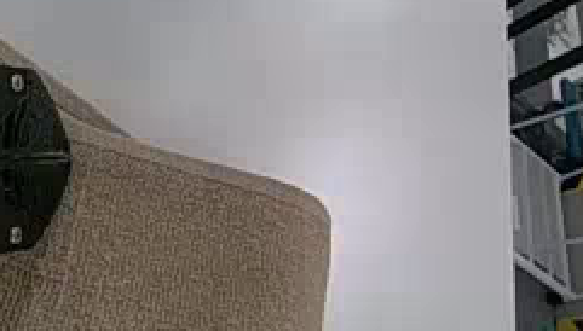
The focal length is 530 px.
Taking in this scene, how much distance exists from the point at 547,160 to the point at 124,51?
8.104 feet

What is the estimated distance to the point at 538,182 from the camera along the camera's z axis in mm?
2183

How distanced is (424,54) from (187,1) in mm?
225

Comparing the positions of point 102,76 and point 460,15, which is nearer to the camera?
point 102,76

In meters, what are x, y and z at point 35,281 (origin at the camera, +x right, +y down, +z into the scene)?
(-0.093, 0.042, 0.183)

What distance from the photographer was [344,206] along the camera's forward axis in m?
0.332

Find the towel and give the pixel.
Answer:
[197,279]

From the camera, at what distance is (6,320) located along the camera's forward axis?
0.578ft

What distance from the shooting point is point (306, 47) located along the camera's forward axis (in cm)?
36.2

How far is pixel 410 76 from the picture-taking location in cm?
42.7

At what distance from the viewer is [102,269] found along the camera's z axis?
19.4cm

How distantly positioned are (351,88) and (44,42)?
21.1cm

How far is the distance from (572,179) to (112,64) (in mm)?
2390

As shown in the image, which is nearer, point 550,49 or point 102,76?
point 102,76

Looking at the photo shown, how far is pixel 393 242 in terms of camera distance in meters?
0.347

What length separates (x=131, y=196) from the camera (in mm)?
207

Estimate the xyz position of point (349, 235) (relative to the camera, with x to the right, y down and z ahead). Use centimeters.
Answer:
(3.4, 4.2, 32.4)

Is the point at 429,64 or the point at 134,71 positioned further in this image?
the point at 429,64
